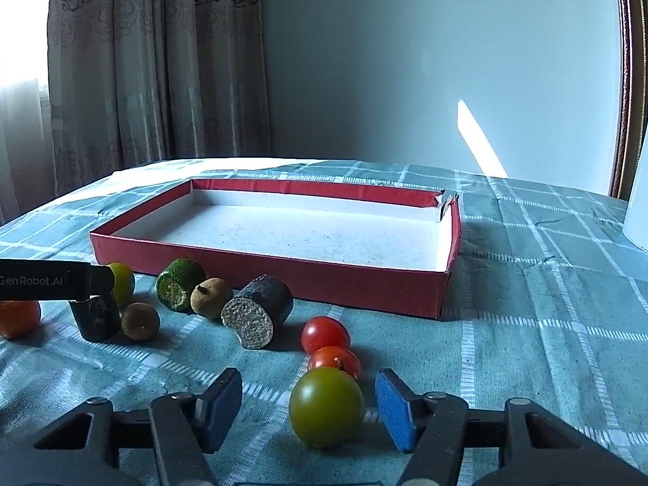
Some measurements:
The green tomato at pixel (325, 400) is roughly 1.3 inches across.
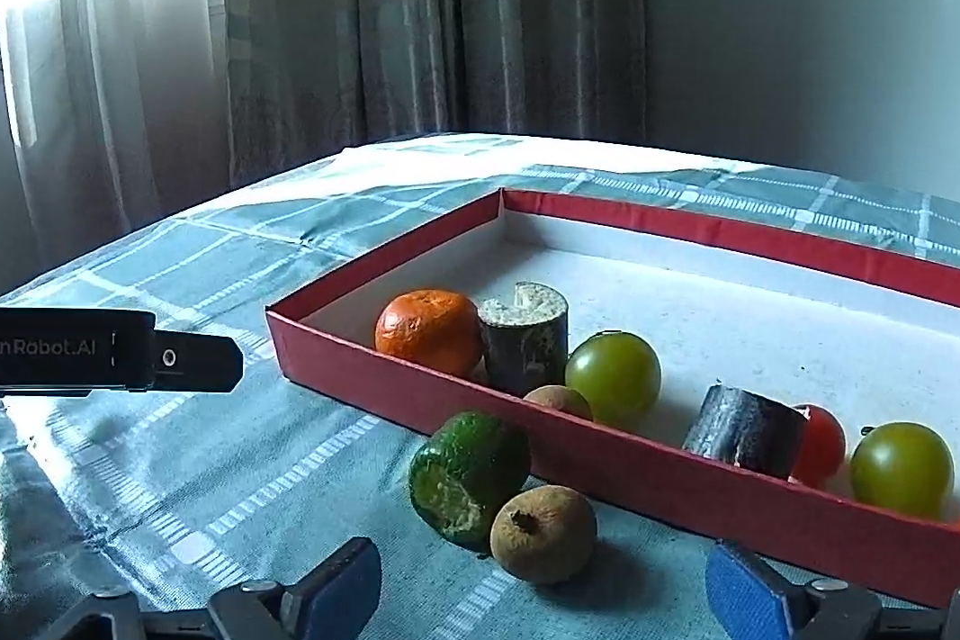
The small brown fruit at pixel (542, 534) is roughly 1.1 inches across.
